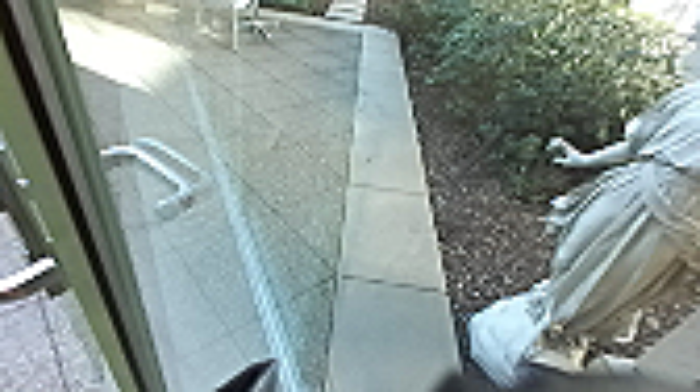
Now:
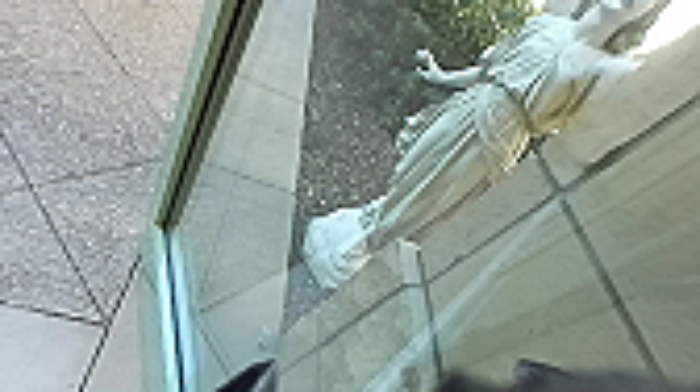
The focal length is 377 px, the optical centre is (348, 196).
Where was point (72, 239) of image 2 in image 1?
hidden
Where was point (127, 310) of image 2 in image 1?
out of view
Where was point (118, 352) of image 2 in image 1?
out of view
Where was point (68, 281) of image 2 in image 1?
out of view
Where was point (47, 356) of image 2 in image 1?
out of view
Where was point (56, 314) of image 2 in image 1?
out of view
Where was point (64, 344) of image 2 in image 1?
out of view
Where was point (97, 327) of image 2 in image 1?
out of view
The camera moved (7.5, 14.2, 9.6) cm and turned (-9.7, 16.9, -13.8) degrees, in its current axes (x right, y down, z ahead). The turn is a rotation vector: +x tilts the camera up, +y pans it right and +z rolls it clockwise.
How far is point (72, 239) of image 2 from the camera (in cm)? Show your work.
In image 1: hidden, so can't triangulate
Estimated depth ≈ 122.2 cm
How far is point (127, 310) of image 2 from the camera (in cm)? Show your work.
In image 1: out of view, so can't triangulate
Estimated depth ≈ 117.8 cm
